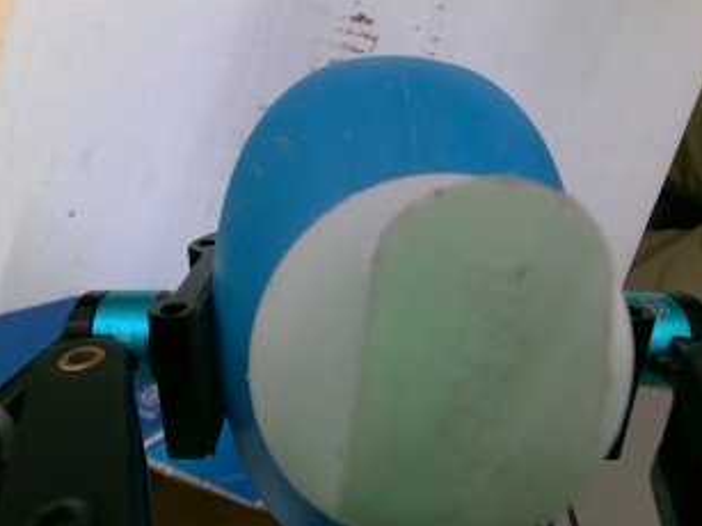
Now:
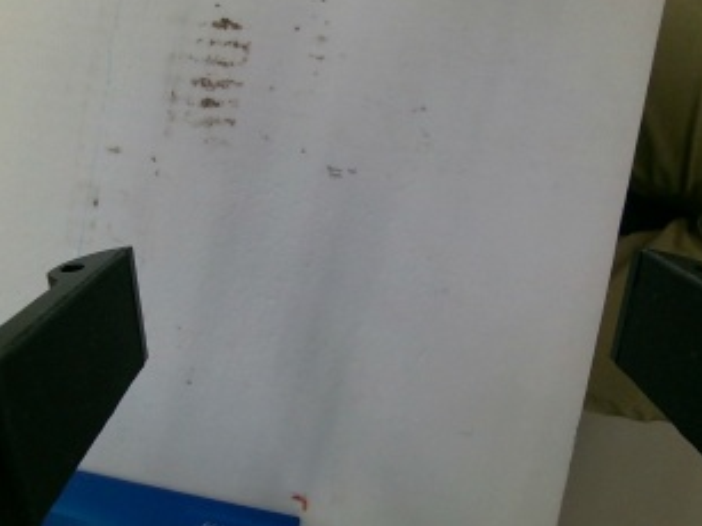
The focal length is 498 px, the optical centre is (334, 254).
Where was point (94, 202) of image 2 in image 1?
[242, 145]
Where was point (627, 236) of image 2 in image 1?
[661, 232]
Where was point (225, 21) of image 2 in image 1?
[360, 16]
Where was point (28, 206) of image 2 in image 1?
[193, 143]
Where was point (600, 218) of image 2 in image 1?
[632, 207]
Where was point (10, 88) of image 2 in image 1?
[190, 50]
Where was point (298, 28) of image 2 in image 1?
[417, 29]
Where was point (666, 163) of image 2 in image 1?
out of view
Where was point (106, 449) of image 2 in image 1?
hidden
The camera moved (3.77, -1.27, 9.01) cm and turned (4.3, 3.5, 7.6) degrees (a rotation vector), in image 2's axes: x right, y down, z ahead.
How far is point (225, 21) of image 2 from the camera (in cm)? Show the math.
In image 1: (360, 16)
Lens distortion: small
With the camera's turn undone = (360, 16) rotated by (-4.3, -3.5, -7.6) degrees = (301, 61)
Parallax in x = 301 - 225 = 76 px
Pixels from centre = 301 - 334 = -33 px
Depth = (focal length * move right - pixels from centre * move ahead) / parallax = (498 * 3.77 - (-33) * 9.01) / 76 = (1877.46 - (-297.33)) / 76 = 2174.79 / 76 = 28.6 cm
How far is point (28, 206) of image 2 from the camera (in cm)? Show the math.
In image 1: (193, 143)
Lens distortion: small
With the camera's turn undone = (193, 143) rotated by (-4.3, -3.5, -7.6) degrees = (150, 201)
Parallax in x = 150 - 28 = 122 px
Pixels from centre = 150 - 334 = -184 px
Depth = (focal length * move right - pixels from centre * move ahead) / parallax = (498 * 3.77 - (-184) * 9.01) / 122 = (1877.46 - (-1657.84)) / 122 = 3535.3 / 122 = 29.0 cm
